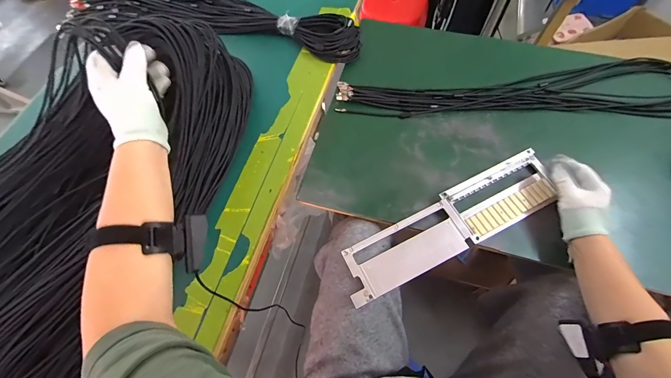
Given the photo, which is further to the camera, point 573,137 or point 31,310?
point 573,137

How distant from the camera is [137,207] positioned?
0.323 meters

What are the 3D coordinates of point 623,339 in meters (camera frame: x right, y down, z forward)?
(0.371, 0.194, 0.391)

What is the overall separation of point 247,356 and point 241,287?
786mm

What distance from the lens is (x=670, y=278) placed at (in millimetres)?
574

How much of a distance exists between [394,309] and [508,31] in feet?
4.957

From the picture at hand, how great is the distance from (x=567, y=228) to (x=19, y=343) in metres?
0.760

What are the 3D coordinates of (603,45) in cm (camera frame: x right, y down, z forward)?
(117.0, -62.3, 132.3)

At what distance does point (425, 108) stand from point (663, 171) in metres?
0.449

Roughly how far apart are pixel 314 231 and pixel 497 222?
904 mm

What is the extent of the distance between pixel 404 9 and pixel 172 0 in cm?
91.4

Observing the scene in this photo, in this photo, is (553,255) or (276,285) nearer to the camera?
(553,255)

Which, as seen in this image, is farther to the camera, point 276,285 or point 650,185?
point 276,285

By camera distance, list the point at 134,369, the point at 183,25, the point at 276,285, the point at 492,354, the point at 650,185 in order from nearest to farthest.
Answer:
the point at 134,369
the point at 183,25
the point at 492,354
the point at 650,185
the point at 276,285

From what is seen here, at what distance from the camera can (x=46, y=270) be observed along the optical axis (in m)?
0.403

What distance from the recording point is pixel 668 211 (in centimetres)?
56.3

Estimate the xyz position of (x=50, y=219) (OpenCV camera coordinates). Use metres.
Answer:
(-0.453, 0.048, 0.483)

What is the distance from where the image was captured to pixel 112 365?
25.2cm

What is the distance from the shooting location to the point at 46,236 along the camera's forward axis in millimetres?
460

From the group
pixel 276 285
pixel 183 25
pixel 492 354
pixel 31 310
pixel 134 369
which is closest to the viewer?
pixel 134 369

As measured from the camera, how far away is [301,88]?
0.640 m

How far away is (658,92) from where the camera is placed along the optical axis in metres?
0.605

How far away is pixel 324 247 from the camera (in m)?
0.555
